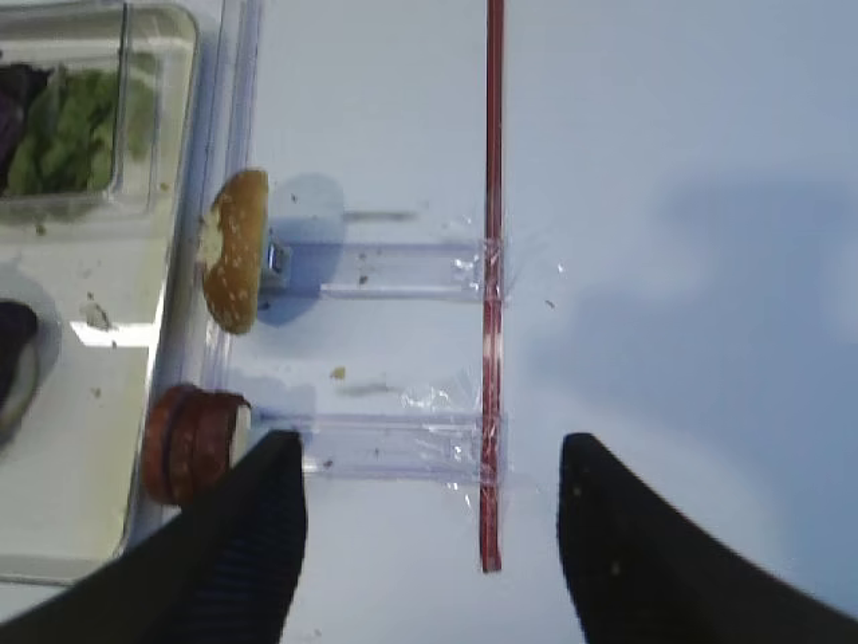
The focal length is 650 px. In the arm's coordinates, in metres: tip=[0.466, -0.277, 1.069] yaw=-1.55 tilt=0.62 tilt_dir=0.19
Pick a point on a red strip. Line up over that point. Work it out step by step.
Red strip: pixel (489, 550)
Spot straight below the gripper: (483, 463)
Error right in the image ≈ 0.002 m
Error up in the image ≈ -0.046 m
Image right, in the arm's axes = (cos(yaw), sin(yaw)) = (cos(-1.55), sin(-1.55)) = (0.021, -1.000)
Image up, in the arm's axes = (-sin(yaw), cos(yaw)) = (1.000, 0.021)
Move = error right × image right + error up × image up = 0.002 × (0.021, -1.000) + (-0.046) × (1.000, 0.021) = (-0.046, -0.003) m
New position = tip + move = (0.466, -0.277) + (-0.046, -0.003) = (0.420, -0.280) m
Distance to move = √((-0.046)² + (-0.003)²) = 0.046 m
Lined up before the move (within 0.02 m)? 0.046 ≥ 0.02, so no
